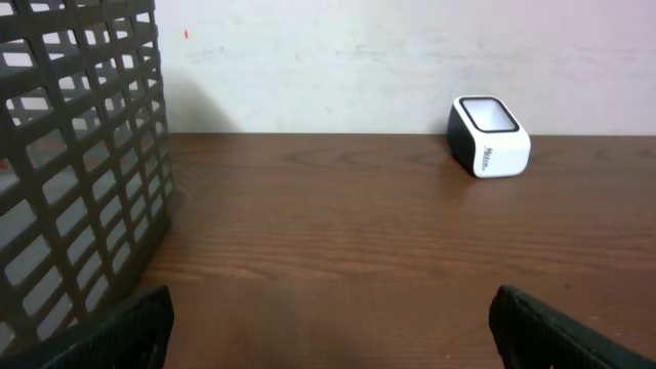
Is the basket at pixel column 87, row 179 located on the left relative to the gripper in this image? (Y/N) Answer: Y.
Question for the scene: gripper goes 21cm ahead in its facing direction — is the basket still beyond it? (Y/N) Answer: N.
